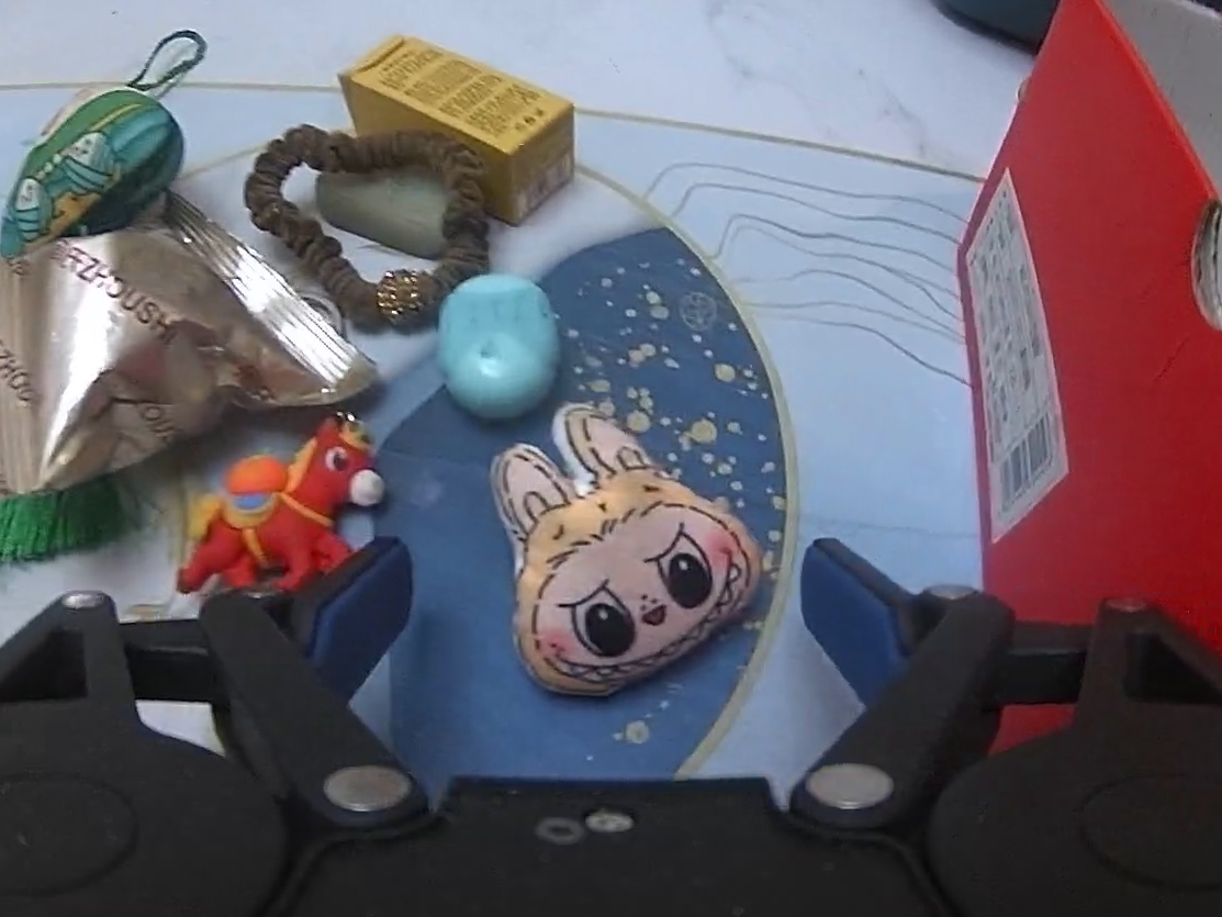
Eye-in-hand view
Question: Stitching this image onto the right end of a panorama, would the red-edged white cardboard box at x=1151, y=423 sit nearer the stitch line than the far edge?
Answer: no

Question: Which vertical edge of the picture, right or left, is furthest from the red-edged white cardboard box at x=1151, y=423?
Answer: left

